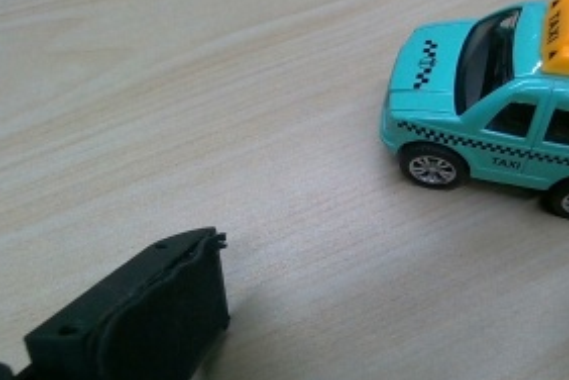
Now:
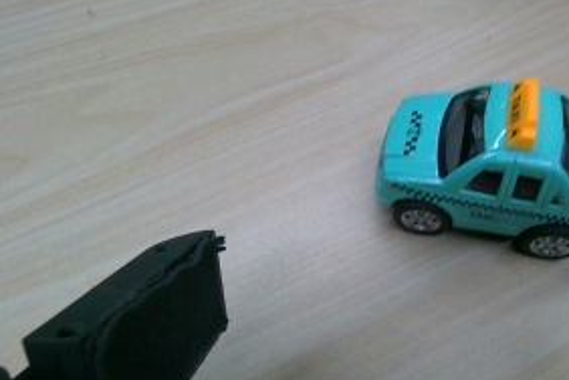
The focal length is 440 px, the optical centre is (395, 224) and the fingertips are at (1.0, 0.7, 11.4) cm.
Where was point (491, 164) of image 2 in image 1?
[521, 95]
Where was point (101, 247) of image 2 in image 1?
[63, 195]
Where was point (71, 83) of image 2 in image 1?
[40, 16]
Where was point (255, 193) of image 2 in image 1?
[241, 138]
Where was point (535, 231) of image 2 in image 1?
out of view
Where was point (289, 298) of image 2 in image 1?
[276, 257]
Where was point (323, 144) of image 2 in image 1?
[322, 86]
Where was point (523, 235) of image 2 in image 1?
[555, 189]
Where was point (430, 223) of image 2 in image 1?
[444, 173]
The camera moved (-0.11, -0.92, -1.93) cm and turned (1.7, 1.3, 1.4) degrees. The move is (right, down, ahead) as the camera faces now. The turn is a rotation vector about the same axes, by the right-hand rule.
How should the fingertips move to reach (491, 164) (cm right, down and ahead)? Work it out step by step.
In image 1: (521, 95)
Lens distortion: small
Without the rotation = (521, 95) rotated by (-1.7, -1.3, -1.4) degrees = (506, 107)
Parallax in y = 107 - 164 = -57 px
Pixels from centre = 107 - 224 = -117 px
Depth = (focal length * move down - pixels from centre * move ahead) / parallax = (440 * (-0.92) - (-117) * (-1.93)) / (-57) = (-404.8 - 225.81) / (-57) = -630.61 / (-57) = 11.1 cm
Right of the camera = (x - centre x) * depth / focal length = (491 - 395) * 11.1 / 440 = 2.4 cm
Down from the camera = (y - centre y) * depth / focal length = (164 - 224) * 11.1 / 440 = -1.5 cm
From the fingertips = (right, down, depth) - fingertips = (2.4, -1.5, 11.1) - (1.0, 0.7, 11.4) = (1.4, -2.2, -0.3) cm
Would the fingertips close on that exact spot? no
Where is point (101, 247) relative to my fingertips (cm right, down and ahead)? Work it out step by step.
In image 1: (63, 195)
Lens distortion: small
Without the rotation = (63, 195) rotated by (-1.7, -1.3, -1.4) degrees = (47, 216)
Parallax in x = 47 - 101 = -54 px
Pixels from centre = 47 - 395 = -348 px
Depth = (focal length * move right - pixels from centre * move ahead) / parallax = (440 * (-0.11) - (-348) * (-1.93)) / (-54) = (-48.4 - 671.64) / (-54) = -720.04 / (-54) = 13.3 cm
Right of the camera = (x - centre x) * depth / focal length = (101 - 395) * 13.3 / 440 = -8.9 cm
Down from the camera = (y - centre y) * depth / focal length = (247 - 224) * 13.3 / 440 = 0.7 cm
From the fingertips = (right, down, depth) - fingertips = (-8.9, 0.7, 13.3) - (1.0, 0.7, 11.4) = (-9.9, 0.0, 1.9) cm
Would the fingertips close on that exact spot? no
